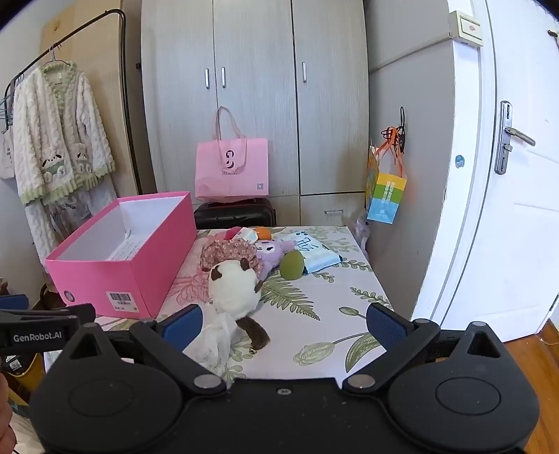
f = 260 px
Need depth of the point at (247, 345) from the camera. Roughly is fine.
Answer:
roughly 32 cm
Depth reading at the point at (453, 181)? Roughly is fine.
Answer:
roughly 58 cm
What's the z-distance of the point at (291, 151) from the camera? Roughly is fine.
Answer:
roughly 113 cm
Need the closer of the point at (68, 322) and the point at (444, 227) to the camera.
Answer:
the point at (68, 322)
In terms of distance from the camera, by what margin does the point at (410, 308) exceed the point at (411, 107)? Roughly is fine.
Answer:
roughly 12 cm
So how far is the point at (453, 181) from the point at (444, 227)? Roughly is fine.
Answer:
roughly 14 cm
